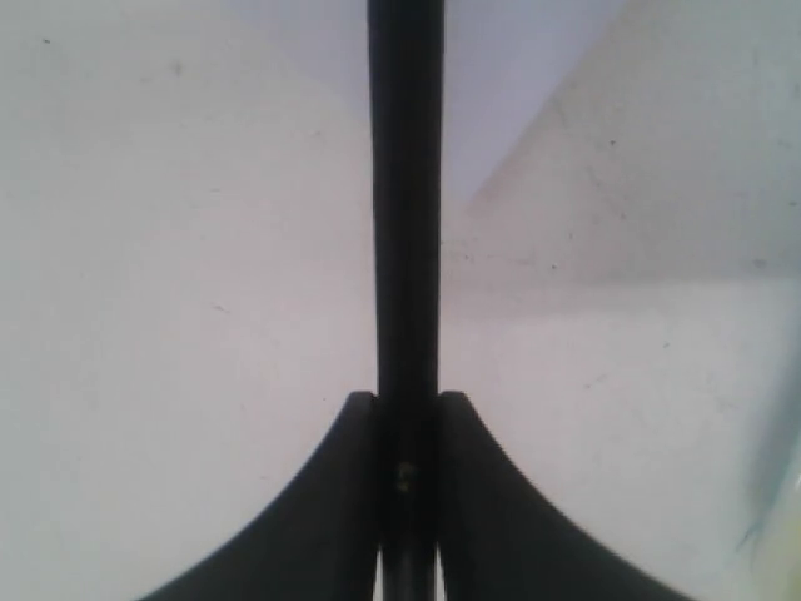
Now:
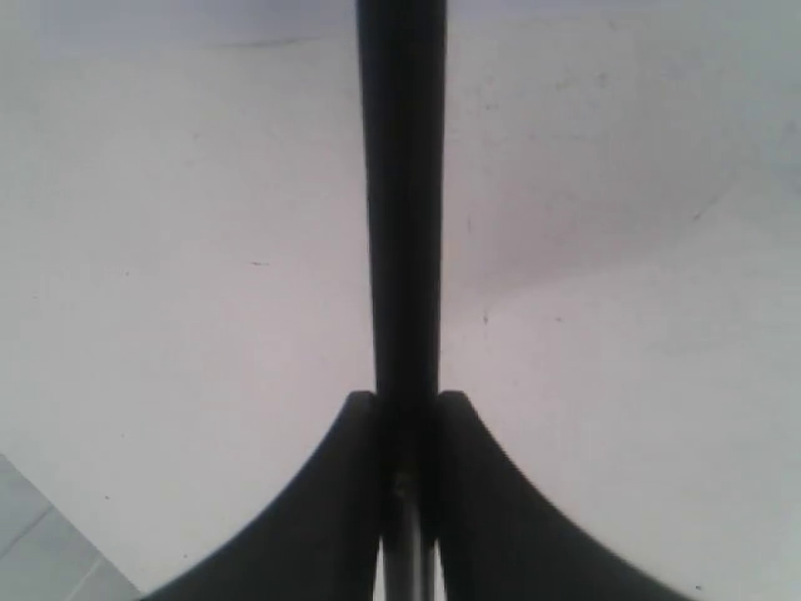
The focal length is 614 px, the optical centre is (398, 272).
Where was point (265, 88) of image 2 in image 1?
[290, 173]
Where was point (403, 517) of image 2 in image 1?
moved
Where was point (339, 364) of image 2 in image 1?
[250, 413]
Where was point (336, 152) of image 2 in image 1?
[328, 240]
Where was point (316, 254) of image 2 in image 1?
[273, 313]
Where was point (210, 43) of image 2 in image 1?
[259, 123]
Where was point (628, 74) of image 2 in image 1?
[566, 270]
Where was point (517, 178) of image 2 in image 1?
[464, 311]
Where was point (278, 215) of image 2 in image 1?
[253, 271]
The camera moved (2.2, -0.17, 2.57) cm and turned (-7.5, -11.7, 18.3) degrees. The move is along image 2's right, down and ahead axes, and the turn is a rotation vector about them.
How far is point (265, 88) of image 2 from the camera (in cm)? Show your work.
Match in image 1: (290, 173)
Lens distortion: small
With the camera's turn undone = (290, 173) rotated by (7.5, 11.7, -18.3) degrees = (375, 112)
Parallax in x = 375 - 265 = 110 px
Pixels from centre = 375 - 398 = -23 px
Depth = (focal length * move right - pixels from centre * move ahead) / parallax = (614 * 2.2 - (-23) * 2.57) / 110 = (1350.8 - (-59.11)) / 110 = 1409.91 / 110 = 12.8 cm
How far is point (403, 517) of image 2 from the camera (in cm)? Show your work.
Match in image 1: it moved, so can't triangulate
Depth ~ 10.8 cm
